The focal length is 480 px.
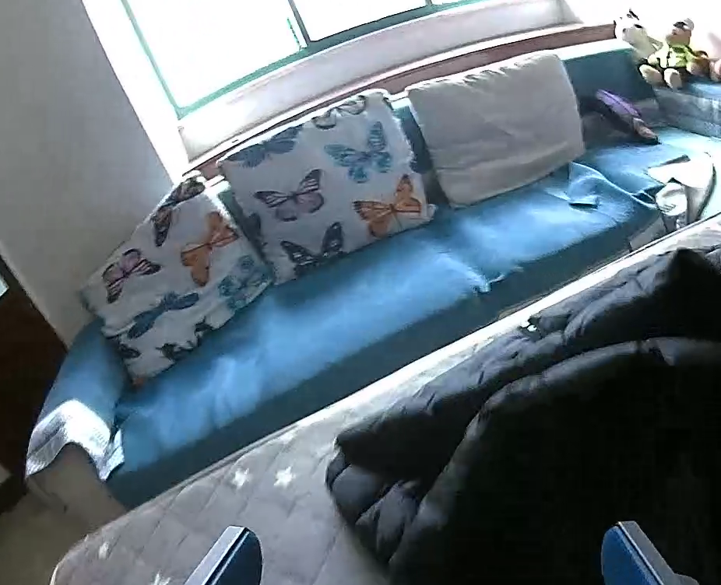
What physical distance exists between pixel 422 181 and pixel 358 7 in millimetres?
1394

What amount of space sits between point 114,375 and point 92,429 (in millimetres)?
345

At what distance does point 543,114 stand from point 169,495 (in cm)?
181.0

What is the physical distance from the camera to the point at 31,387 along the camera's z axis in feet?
6.905

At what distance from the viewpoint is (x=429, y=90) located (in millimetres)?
1724

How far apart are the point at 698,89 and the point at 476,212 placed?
116.2 cm

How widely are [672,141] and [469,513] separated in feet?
6.621

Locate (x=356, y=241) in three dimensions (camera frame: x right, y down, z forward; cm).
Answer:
(-1.5, -18.6, 174.6)

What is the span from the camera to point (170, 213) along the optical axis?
1711mm

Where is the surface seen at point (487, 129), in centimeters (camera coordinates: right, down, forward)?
(46.1, -64.4, 173.5)

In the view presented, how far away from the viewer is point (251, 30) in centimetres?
238.2

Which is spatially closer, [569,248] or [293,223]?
[569,248]

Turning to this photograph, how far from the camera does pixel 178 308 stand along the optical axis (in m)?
1.699

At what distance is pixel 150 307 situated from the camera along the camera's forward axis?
66.58 inches

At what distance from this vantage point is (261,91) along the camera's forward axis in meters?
2.359

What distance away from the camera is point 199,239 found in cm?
173.7

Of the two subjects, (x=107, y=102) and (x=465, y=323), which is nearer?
(x=465, y=323)

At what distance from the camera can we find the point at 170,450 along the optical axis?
1.219m

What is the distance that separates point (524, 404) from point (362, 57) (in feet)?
8.290

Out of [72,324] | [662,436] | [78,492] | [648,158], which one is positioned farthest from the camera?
[72,324]

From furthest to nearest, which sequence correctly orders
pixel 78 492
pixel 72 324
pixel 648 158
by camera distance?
pixel 72 324
pixel 648 158
pixel 78 492

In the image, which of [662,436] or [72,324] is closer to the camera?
[662,436]

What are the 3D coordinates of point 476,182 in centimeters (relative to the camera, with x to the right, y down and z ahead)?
(42.4, -42.8, 175.5)
